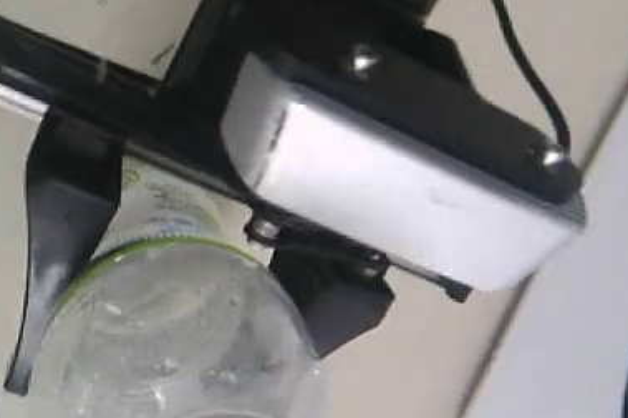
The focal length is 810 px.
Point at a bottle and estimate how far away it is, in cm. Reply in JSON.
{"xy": [176, 400], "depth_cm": 15.8}
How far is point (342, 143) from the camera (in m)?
0.144
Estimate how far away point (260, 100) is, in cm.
14.4
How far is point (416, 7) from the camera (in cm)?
21.1
